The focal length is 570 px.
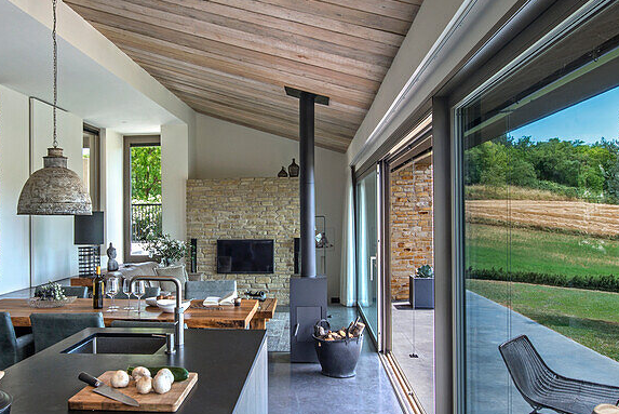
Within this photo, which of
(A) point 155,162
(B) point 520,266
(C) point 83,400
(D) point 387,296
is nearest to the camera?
(C) point 83,400

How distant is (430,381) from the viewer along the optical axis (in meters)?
4.40

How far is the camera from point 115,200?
9.33 meters

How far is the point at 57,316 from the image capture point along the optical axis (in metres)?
3.27

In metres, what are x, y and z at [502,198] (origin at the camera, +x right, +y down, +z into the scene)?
(0.68, -0.03, 2.10)

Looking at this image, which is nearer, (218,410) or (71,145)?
(218,410)

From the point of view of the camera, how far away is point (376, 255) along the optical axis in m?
6.27

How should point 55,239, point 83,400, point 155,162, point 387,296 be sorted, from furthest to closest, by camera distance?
point 155,162 → point 55,239 → point 387,296 → point 83,400

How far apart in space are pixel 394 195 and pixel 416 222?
0.43 meters

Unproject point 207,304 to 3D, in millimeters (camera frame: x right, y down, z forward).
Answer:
(-835, 793, 4565)

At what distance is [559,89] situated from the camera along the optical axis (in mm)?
1667

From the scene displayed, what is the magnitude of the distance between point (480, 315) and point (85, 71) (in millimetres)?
4496

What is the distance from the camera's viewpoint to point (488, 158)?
2273 mm

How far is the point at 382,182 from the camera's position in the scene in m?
5.70

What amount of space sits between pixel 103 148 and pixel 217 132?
6.21ft

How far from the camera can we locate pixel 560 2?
1572 millimetres

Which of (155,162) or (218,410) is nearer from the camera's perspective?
(218,410)

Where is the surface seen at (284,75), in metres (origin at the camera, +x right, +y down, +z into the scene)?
(-0.21, -1.04, 4.58)

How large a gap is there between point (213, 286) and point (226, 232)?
11.5ft

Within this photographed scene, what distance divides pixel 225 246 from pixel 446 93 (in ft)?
20.7

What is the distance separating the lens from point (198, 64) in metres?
5.23

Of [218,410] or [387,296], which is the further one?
[387,296]

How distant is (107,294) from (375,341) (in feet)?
10.8
